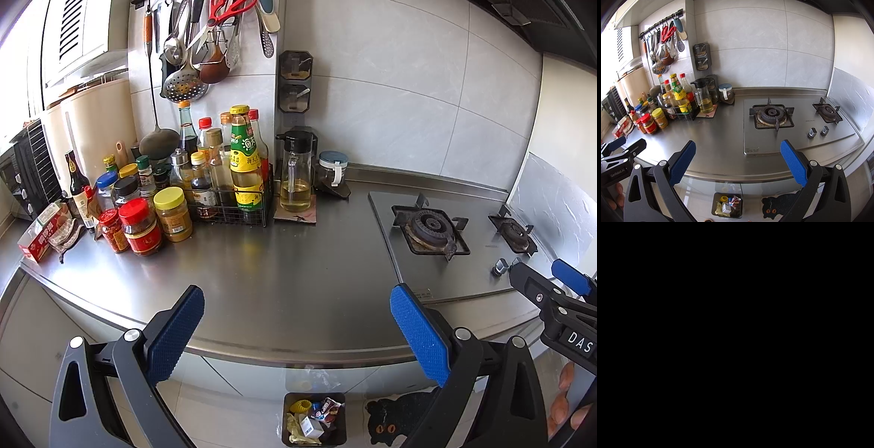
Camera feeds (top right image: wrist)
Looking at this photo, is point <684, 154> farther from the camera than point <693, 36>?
no
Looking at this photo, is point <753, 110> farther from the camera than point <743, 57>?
no
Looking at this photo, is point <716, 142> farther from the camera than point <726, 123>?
no
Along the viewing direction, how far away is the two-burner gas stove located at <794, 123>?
roughly 18.2 inches
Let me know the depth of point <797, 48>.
roughly 20.9 inches
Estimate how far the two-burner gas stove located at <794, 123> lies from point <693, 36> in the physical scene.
roughly 29.9 inches
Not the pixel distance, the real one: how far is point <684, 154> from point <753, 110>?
roughly 17.9 inches
